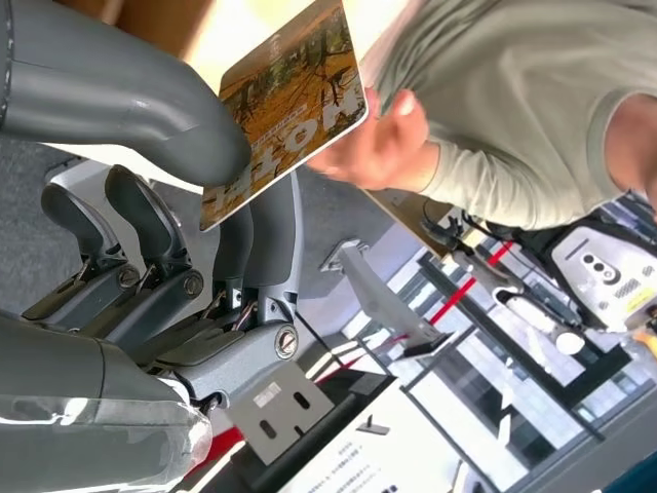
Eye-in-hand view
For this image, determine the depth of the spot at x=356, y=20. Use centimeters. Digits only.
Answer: 50.2
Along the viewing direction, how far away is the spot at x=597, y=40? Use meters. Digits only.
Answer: 0.805
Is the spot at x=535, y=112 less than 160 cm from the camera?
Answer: Yes
